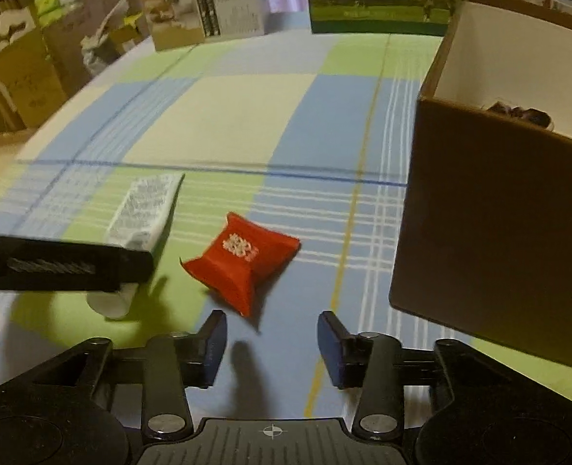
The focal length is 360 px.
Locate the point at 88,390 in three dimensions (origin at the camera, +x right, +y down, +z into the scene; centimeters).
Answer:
(-4.0, 3.2, 6.1)

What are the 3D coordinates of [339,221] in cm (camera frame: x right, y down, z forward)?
(3.4, -0.7, 22.7)

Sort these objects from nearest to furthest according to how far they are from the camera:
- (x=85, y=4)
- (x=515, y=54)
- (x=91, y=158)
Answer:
(x=515, y=54), (x=91, y=158), (x=85, y=4)

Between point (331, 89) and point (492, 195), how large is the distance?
0.899 ft

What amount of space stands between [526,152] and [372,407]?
0.268 feet

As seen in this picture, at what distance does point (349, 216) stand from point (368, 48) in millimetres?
298

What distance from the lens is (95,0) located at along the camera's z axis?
0.990 meters

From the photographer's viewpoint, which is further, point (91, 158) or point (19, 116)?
point (19, 116)

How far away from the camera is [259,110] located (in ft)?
1.083

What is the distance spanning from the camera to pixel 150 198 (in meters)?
0.255

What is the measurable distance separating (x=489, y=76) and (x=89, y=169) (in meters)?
0.384

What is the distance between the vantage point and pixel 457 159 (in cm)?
10.3

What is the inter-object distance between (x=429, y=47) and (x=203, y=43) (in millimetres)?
330

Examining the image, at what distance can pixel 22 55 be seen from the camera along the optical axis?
0.814 m

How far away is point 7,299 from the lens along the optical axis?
209 mm

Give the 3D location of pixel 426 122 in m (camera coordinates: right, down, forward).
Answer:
(0.043, -0.033, 0.101)

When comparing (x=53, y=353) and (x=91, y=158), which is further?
(x=91, y=158)

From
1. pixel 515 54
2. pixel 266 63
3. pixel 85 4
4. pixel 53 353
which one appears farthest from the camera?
pixel 85 4

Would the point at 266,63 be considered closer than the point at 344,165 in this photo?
No

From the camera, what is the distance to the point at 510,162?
93 millimetres

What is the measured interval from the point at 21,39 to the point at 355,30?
109.7 centimetres

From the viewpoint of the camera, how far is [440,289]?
0.151m

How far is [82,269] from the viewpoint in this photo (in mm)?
128
